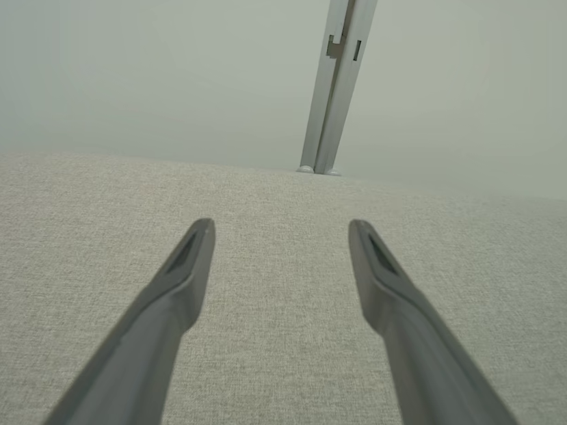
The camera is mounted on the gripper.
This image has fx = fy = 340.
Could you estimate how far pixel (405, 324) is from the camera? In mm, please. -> 72 millimetres
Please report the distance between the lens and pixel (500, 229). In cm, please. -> 36.2 centimetres
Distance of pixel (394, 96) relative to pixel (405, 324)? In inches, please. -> 26.8 inches
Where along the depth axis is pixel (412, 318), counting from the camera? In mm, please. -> 72 millimetres
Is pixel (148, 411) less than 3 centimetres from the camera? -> No
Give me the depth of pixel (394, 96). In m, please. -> 0.671 metres
